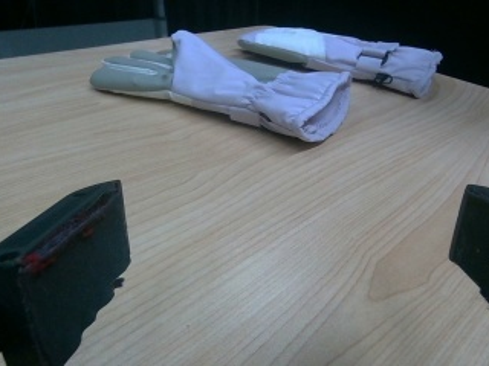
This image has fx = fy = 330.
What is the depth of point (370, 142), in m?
0.274
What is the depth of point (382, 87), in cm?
37.9
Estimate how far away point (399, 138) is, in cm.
28.3
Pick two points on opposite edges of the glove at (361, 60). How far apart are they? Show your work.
True size ~ 22.9 cm
Edge pixels: (243, 35), (431, 75)
Size in pixels = sqrt((431 - 243)**2 + (75 - 35)**2) = 192 px
